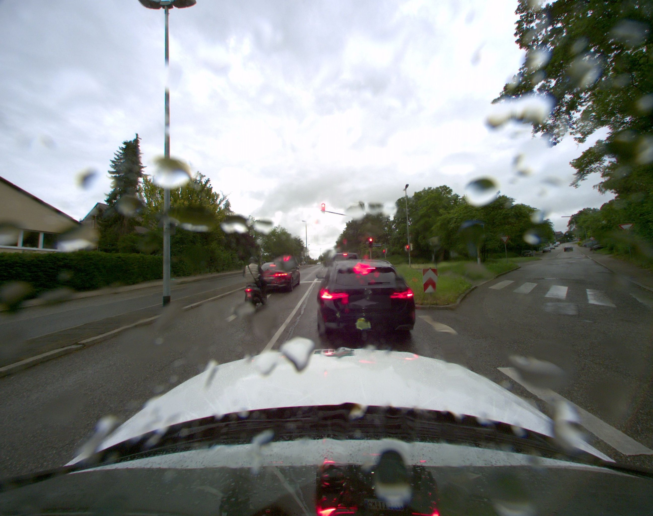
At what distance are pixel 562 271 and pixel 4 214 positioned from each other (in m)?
38.9

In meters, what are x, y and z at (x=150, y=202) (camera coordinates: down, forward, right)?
(-5.25, 24.23, -17.92)

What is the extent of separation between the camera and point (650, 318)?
5443 mm

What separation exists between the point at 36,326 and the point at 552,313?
1336 cm

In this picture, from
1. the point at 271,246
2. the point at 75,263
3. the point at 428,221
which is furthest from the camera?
the point at 271,246

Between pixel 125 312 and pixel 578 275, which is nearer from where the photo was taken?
pixel 125 312

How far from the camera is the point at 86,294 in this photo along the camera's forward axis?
13243 mm

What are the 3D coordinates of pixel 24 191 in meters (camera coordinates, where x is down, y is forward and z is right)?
(-4.76, 18.23, -22.86)

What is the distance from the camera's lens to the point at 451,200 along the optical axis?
4087cm

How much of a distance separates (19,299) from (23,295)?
229 mm

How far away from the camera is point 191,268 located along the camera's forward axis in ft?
83.7

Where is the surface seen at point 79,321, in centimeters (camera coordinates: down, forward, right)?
(177, 672, -692)

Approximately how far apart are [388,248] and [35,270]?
153 ft

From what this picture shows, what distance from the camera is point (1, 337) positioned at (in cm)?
554

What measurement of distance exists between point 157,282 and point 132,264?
2.69m

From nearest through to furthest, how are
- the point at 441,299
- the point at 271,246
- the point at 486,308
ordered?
the point at 486,308 → the point at 441,299 → the point at 271,246

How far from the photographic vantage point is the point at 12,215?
17.7 m

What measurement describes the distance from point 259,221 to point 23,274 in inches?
2477

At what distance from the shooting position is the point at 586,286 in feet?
33.0

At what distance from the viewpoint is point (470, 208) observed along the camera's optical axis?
703 inches

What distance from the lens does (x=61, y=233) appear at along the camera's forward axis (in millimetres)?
20146

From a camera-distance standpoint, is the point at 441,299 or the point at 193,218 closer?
the point at 441,299

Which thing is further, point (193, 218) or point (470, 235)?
point (193, 218)
